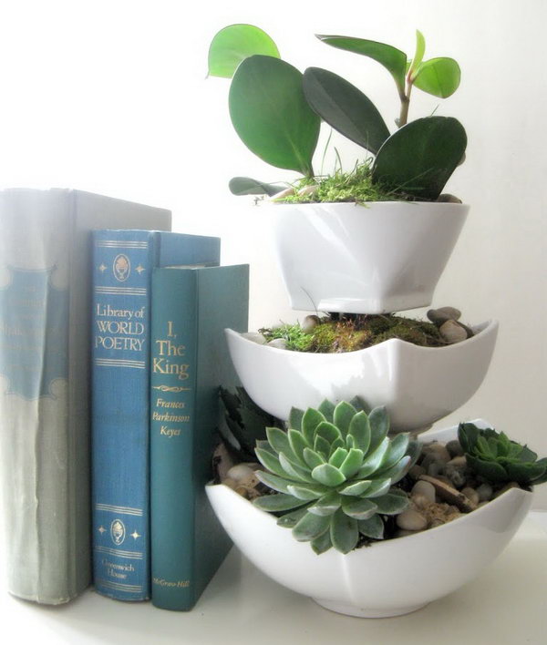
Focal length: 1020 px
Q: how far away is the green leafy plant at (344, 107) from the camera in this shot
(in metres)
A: Somewhere near 0.594 m.
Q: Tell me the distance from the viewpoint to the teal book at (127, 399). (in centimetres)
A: About 60.6 cm from the camera.
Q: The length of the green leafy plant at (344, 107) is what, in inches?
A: Maybe 6.2 in.
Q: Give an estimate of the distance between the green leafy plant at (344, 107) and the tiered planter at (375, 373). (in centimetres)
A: My estimate is 15.8 cm.
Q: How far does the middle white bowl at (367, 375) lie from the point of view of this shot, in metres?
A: Roughly 0.565 m.
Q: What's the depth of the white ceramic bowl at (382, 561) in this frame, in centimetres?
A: Somewhere near 54.8 cm.
